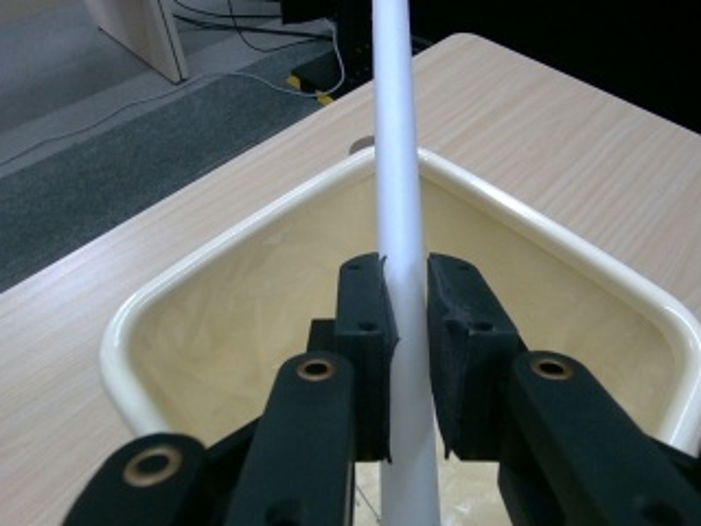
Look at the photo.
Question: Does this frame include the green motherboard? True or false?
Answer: false

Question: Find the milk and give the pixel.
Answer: I can't find the milk in this picture.

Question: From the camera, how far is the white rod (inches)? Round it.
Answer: about 5 in

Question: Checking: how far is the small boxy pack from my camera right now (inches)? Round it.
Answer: This image doesn't seem to have a small boxy pack in it.

